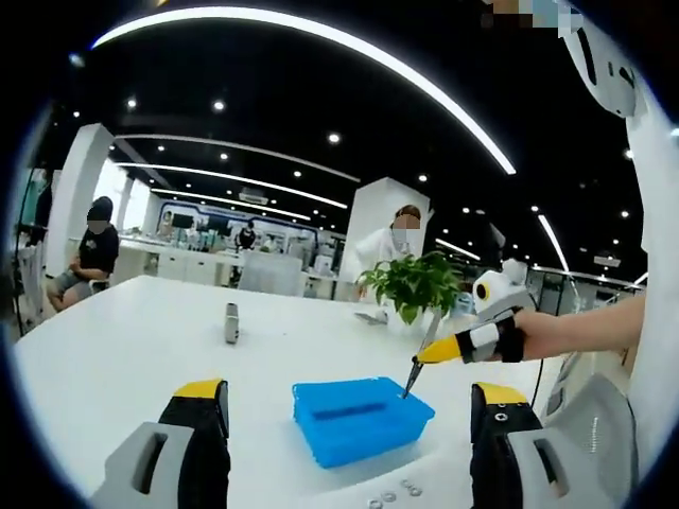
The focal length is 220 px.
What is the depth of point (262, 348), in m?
0.475
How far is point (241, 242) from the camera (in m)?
4.523
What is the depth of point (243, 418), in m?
0.233
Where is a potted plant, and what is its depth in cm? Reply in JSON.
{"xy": [418, 283], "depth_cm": 72.1}
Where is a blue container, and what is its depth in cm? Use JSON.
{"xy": [352, 419], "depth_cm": 28.6}
